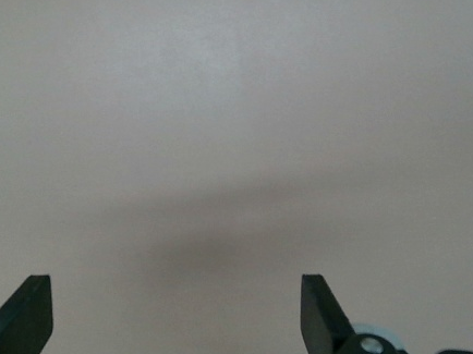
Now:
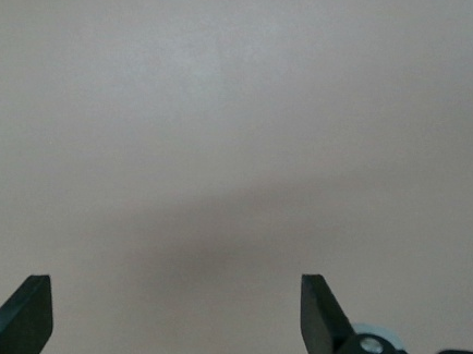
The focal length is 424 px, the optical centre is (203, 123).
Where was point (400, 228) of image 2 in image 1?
[418, 233]
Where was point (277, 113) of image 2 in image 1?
[296, 111]
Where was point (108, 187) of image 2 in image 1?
[119, 181]
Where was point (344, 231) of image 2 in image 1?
[361, 234]
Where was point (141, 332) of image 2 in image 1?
[147, 331]
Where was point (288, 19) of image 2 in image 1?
[311, 13]
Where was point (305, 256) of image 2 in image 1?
[319, 259]
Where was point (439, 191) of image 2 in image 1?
[460, 196]
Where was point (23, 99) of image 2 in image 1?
[34, 87]
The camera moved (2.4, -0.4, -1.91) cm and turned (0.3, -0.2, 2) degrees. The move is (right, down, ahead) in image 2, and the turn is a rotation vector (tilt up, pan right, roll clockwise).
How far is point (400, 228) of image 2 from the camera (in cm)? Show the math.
Same point in image 1: (418, 233)
Lens distortion: small
Corrected for the turn = (418, 233) rotated by (-0.3, 0.2, -2) degrees = (424, 228)
Parallax in x = 424 - 400 = 24 px
Pixels from centre = 424 - 203 = 221 px
Depth = (focal length * move right - pixels from centre * move ahead) / parallax = (424 * 2.4 - 221 * (-1.91)) / 24 = (1017.6 - (-422.11)) / 24 = 1439.71 / 24 = 60.0 cm
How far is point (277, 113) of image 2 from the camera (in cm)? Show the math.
Same point in image 1: (296, 111)
Lens distortion: small
Corrected for the turn = (296, 111) rotated by (-0.3, 0.2, -2) degrees = (297, 110)
Parallax in x = 297 - 277 = 20 px
Pixels from centre = 297 - 203 = 94 px
Depth = (focal length * move right - pixels from centre * move ahead) / parallax = (424 * 2.4 - 94 * (-1.91)) / 20 = (1017.6 - (-179.54)) / 20 = 1197.14 / 20 = 59.9 cm
